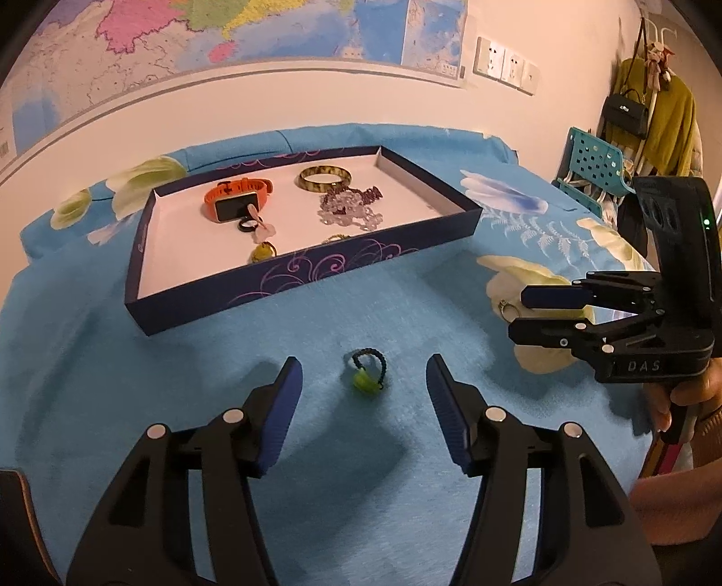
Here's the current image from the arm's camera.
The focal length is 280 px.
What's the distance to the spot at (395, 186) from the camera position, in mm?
about 314 millimeters
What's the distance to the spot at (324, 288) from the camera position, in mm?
about 188 millimeters
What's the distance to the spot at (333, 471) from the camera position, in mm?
about 107 millimeters
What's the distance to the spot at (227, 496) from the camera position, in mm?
about 44 millimeters
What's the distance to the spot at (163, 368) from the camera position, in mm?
about 129 millimeters
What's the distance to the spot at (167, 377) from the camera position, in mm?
about 126 millimeters
